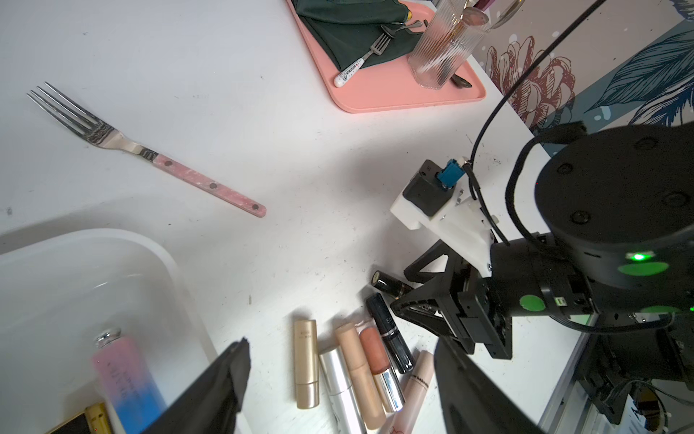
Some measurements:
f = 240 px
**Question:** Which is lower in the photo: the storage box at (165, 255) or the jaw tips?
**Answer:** the jaw tips

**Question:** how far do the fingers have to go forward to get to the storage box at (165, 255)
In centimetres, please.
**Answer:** 7.2 centimetres

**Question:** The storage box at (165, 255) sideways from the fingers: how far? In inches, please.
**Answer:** left by 4.7 inches

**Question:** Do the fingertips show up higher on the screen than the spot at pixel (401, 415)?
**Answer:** yes

